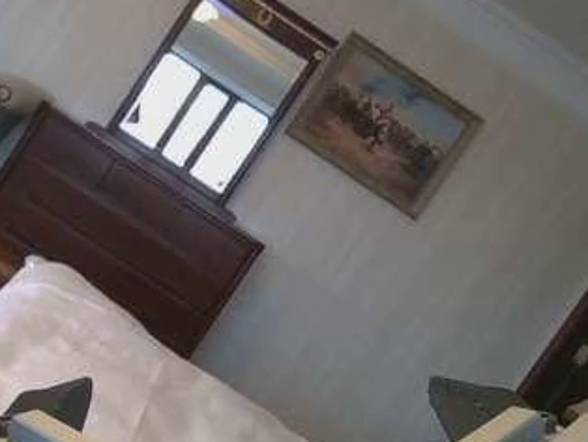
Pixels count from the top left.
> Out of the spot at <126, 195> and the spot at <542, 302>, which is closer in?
the spot at <126, 195>
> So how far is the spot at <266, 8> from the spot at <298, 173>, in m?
0.81 m
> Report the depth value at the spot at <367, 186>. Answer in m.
3.72 m
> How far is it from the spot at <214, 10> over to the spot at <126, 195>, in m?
1.05 m
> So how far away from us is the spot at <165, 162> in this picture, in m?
3.57 m
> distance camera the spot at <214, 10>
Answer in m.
3.54 m
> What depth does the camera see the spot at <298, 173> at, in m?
3.68 m
